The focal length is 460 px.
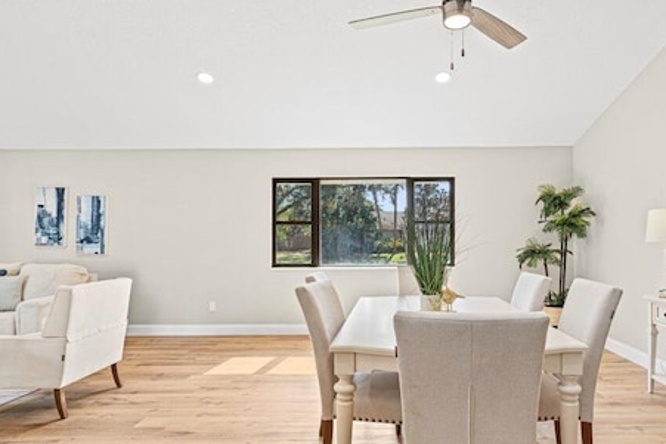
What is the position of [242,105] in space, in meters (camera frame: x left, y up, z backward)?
(0.89, 1.18, -4.83)

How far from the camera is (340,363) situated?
1837mm

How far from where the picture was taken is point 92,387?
3.77m

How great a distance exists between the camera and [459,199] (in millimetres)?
5430

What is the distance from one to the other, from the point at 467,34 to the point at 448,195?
87.1 inches

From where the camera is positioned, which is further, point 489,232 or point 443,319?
point 489,232

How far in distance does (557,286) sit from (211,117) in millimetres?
4384

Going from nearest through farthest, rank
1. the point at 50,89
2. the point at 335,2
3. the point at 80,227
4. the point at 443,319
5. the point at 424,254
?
1. the point at 443,319
2. the point at 424,254
3. the point at 335,2
4. the point at 50,89
5. the point at 80,227

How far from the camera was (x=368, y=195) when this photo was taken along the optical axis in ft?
18.6

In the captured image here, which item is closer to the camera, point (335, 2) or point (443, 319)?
point (443, 319)

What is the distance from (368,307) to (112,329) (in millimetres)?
2075

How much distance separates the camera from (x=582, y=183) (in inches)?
198

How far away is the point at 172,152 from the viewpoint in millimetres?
5800

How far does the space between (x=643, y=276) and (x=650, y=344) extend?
919 millimetres

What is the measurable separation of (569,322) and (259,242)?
4019 mm

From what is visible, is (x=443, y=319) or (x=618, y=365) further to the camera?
(x=618, y=365)

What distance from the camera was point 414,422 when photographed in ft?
4.82

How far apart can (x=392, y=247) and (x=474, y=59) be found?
2.46 meters

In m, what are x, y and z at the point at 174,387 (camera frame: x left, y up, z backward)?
(1.23, -1.32, -3.71)

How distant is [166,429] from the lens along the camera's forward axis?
288 centimetres

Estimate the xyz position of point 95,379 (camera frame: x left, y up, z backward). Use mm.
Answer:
(1960, -1324, -3975)

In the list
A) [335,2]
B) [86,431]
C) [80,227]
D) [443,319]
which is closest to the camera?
[443,319]

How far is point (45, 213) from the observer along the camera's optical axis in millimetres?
5903
